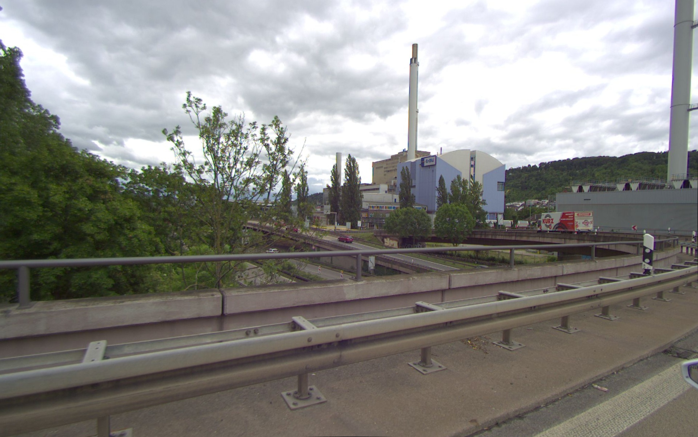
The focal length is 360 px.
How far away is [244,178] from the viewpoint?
1311 centimetres

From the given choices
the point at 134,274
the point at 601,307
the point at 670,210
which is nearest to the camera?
the point at 601,307

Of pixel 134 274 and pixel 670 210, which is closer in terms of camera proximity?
pixel 134 274

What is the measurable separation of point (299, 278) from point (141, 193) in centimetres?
2610

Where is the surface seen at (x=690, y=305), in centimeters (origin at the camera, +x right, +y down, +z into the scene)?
(625, 149, 661)

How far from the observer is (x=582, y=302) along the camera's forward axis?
14.8 ft

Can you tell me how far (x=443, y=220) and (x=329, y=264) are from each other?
2246 centimetres

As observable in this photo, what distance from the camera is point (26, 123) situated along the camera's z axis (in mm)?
36221

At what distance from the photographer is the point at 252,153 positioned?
1030 cm

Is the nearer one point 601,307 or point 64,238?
point 601,307

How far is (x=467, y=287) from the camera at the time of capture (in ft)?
17.7

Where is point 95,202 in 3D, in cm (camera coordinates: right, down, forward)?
(-1214, -84, 1693)

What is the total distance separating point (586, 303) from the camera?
4.64 meters

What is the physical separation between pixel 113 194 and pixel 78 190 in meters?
2.44

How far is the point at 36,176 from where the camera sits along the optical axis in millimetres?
18208

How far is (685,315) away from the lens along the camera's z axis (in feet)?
19.6

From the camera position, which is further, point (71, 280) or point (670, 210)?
point (670, 210)

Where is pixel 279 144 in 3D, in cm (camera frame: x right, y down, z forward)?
(-210, -213, 1044)

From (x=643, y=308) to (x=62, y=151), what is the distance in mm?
21901

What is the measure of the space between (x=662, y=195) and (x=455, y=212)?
148 ft

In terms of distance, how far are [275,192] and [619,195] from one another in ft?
295

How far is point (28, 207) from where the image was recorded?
15382 mm

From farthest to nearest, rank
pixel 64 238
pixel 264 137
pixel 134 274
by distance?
pixel 134 274, pixel 64 238, pixel 264 137
